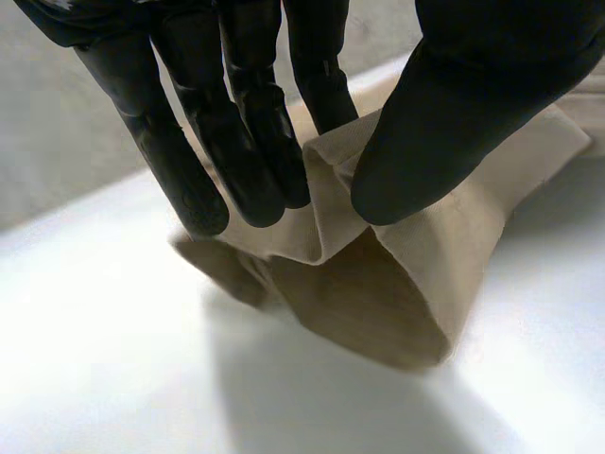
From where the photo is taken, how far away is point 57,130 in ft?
1.95

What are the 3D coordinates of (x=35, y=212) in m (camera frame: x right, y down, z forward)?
(-0.461, -0.031, 0.633)

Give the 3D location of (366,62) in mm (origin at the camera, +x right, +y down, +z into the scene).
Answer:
(121, -321, 710)

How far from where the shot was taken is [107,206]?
0.57 metres

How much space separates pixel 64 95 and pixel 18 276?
0.29 metres

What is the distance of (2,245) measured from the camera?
0.57 metres

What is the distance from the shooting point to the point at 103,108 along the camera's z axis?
1.978ft

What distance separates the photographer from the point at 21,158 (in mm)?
596

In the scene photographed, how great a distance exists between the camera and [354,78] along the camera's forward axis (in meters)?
0.70

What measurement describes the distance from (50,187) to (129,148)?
0.15 m

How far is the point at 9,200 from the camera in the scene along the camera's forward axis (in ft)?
2.02

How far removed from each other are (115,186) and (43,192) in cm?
12.3

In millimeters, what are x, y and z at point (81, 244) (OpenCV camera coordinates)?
(-296, 19, 492)

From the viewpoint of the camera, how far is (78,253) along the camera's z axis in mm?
474

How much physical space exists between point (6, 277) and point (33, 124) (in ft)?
0.84

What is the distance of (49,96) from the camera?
1.881 feet
